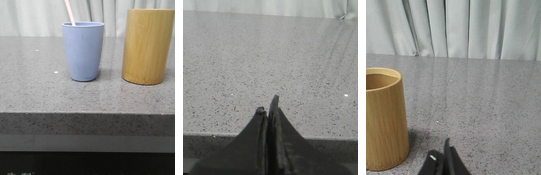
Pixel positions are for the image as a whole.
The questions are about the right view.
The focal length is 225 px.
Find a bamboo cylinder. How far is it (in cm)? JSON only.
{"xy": [378, 119], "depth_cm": 28.9}
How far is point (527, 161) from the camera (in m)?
0.34
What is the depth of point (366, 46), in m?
0.85
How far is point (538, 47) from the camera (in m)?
0.72
